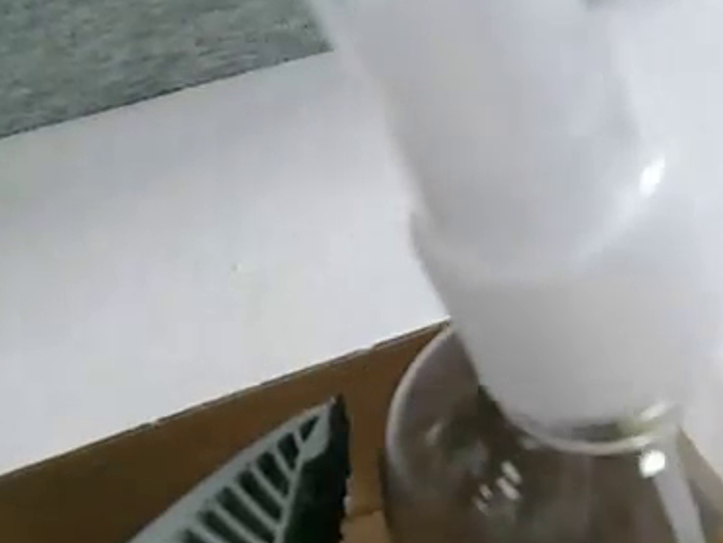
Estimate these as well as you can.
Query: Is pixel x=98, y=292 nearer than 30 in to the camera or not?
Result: Yes.
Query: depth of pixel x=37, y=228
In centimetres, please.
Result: Roughly 32.6 cm from the viewpoint.
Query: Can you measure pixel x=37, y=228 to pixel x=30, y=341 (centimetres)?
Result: 5.7 cm or so.
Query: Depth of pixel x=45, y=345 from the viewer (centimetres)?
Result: Close to 28.3 cm.
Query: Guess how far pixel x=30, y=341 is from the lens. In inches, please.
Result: Maybe 11.2 in.
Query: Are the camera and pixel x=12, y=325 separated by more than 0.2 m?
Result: Yes.
